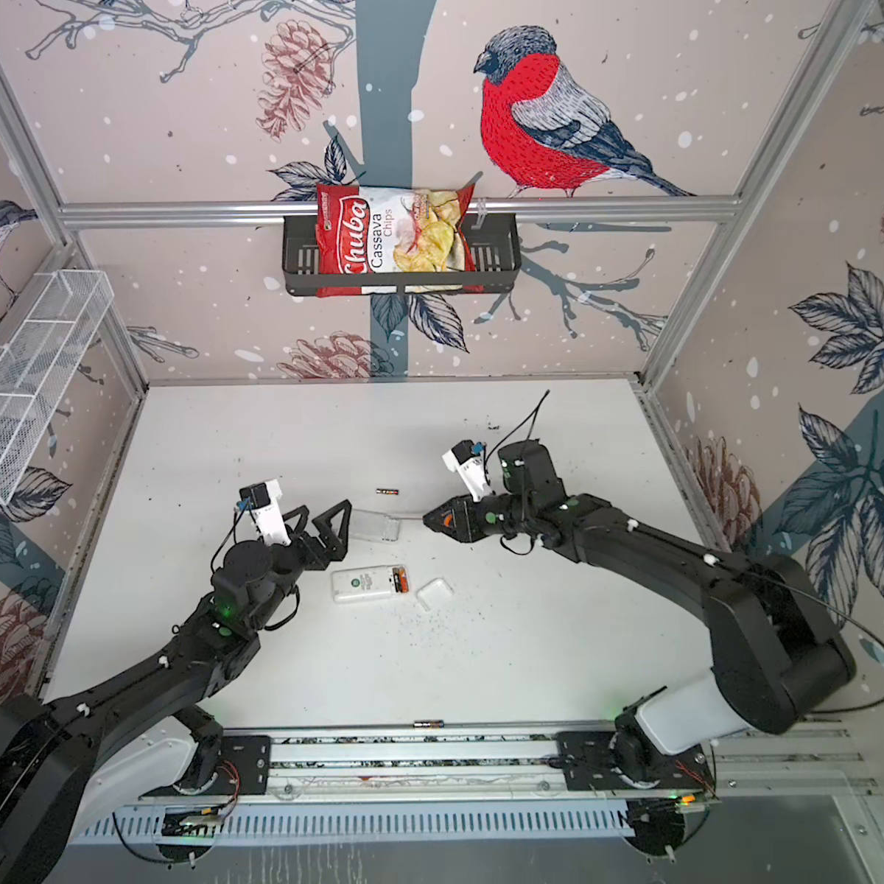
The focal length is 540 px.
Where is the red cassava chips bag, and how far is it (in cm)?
(360, 230), 88.4 cm
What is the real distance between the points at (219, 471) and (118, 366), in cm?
36.6
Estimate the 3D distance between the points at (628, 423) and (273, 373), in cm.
80.3
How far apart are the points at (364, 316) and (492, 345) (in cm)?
30.3
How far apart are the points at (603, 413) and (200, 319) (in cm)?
89.7
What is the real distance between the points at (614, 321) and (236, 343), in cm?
83.6
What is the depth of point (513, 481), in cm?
72.6
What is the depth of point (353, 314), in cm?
114.9
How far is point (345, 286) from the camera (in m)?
0.905
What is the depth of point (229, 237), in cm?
101.9
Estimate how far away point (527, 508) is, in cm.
70.1
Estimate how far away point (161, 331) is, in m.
1.182
